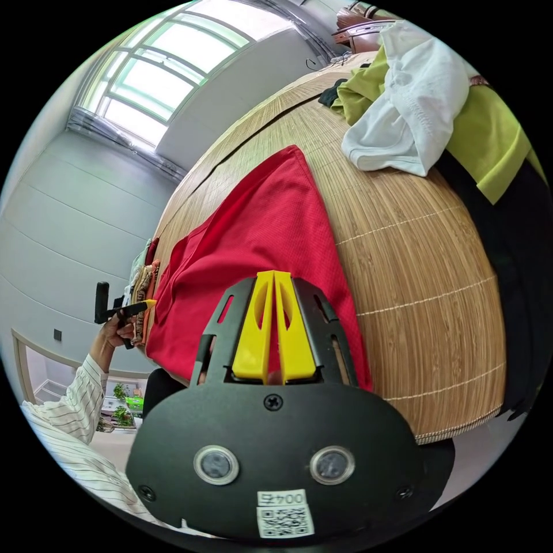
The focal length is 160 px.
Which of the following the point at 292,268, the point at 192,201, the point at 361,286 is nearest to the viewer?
the point at 361,286

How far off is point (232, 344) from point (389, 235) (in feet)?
0.54

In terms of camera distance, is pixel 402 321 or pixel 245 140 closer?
pixel 402 321

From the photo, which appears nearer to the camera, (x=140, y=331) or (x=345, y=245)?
(x=345, y=245)

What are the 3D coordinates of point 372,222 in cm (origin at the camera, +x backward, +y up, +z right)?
(-14.7, 6.0, 10.1)

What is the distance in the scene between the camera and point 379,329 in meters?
0.12

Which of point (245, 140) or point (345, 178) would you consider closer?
point (345, 178)

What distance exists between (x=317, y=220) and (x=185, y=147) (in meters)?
2.77

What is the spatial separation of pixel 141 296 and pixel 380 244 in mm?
898

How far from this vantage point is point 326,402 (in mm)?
43

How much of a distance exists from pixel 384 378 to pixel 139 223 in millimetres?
2693

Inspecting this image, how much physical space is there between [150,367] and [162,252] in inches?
67.36

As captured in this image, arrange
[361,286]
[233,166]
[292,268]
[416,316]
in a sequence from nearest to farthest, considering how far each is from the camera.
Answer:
[416,316], [361,286], [292,268], [233,166]

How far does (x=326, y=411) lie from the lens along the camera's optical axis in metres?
0.04

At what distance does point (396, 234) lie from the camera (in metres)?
0.13

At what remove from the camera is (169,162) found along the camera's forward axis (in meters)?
1.81

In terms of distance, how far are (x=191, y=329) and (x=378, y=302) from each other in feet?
1.10

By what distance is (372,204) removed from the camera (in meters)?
0.15

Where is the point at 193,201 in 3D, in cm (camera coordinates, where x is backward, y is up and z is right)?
(-63.1, 35.8, -39.1)

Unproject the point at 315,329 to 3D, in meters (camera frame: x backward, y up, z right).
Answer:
(-0.076, -0.025, 0.019)

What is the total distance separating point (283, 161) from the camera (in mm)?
248

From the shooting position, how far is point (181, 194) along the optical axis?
0.96m

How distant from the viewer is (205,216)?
1.468 feet
